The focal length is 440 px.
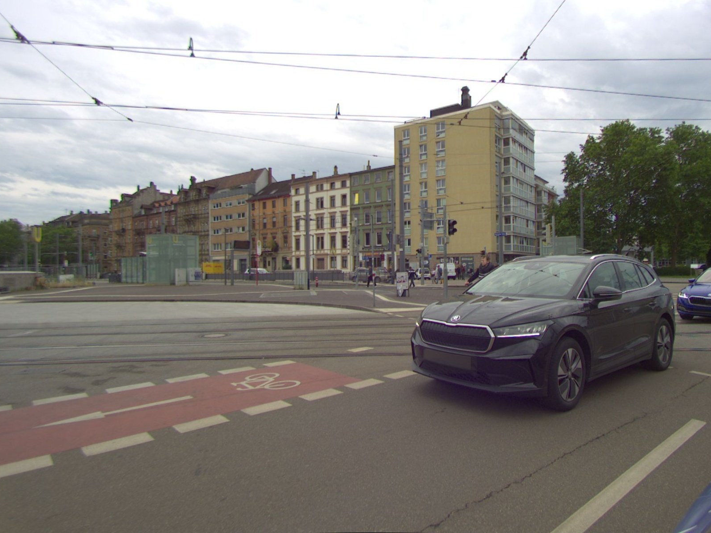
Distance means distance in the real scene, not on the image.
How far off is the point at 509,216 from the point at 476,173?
9.13 m

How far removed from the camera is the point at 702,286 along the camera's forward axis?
11126 mm

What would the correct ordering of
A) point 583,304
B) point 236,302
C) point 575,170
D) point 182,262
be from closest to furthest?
1. point 583,304
2. point 236,302
3. point 182,262
4. point 575,170

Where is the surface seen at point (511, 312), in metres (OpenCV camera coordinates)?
(1.61, 0.46, 4.50)

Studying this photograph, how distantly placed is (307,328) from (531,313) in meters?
7.27

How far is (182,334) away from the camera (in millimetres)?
10013

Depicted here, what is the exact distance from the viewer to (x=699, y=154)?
181 ft

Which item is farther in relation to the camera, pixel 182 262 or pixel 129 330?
pixel 182 262

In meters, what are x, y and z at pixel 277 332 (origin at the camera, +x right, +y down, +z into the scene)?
(-1.75, 1.43, 10.12)

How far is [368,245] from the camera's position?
2832 inches

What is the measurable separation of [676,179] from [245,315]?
59.6 m

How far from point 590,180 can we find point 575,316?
62.7 m

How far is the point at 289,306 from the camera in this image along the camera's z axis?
1675 centimetres

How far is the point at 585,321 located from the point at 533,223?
69243 millimetres

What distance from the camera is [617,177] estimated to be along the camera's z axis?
180 ft

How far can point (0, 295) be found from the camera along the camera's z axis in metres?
26.5

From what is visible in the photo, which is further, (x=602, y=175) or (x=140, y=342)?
(x=602, y=175)

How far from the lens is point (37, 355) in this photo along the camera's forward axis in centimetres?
789

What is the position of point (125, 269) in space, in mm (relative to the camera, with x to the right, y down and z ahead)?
(-24474, 291, 48001)

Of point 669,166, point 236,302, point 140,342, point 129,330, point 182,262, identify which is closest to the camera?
point 140,342

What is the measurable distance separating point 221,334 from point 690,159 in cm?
7003

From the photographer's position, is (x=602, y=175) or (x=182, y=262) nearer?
(x=182, y=262)

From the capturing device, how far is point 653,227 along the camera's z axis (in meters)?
63.5
